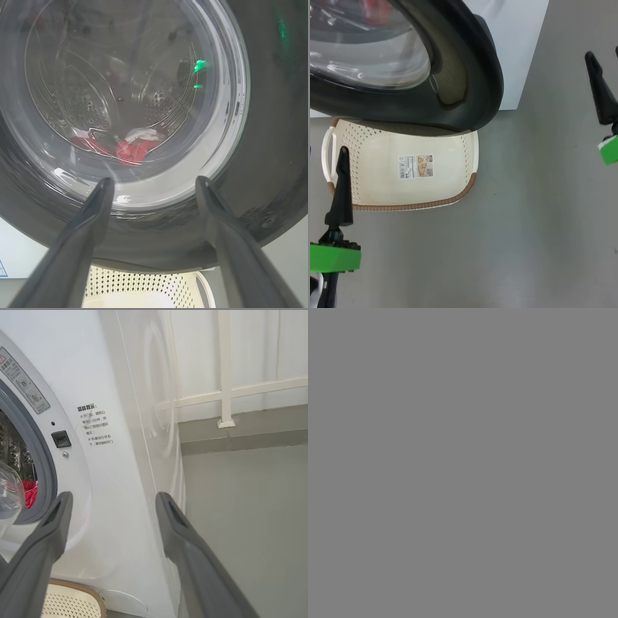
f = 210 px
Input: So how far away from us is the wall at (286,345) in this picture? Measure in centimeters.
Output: 106.1
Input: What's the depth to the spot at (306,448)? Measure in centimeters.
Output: 103.4
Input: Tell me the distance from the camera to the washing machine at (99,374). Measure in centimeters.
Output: 20.3
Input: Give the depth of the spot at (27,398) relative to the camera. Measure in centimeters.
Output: 24.4
